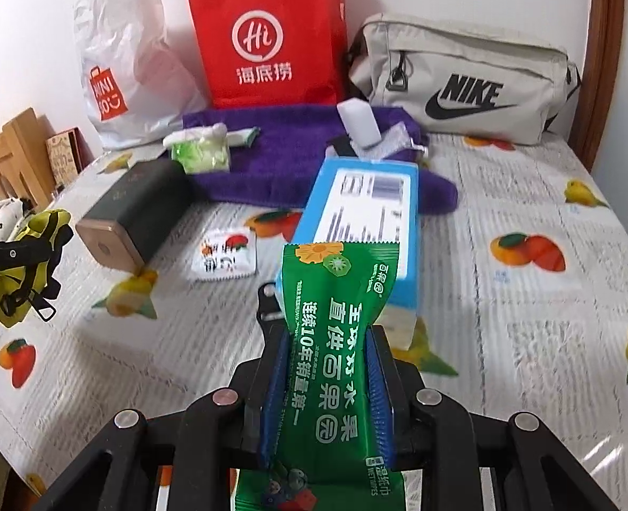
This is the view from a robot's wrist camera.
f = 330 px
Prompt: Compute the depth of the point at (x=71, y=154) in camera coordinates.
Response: about 0.741 m

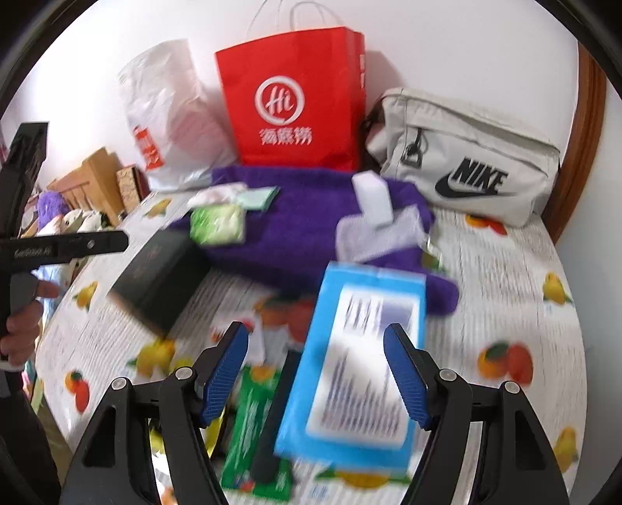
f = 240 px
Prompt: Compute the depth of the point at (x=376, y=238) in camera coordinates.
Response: about 0.276 m

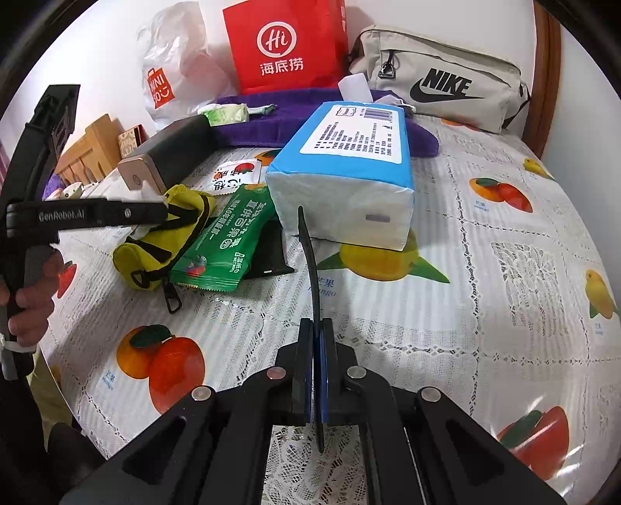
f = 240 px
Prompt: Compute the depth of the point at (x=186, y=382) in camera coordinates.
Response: about 0.113 m

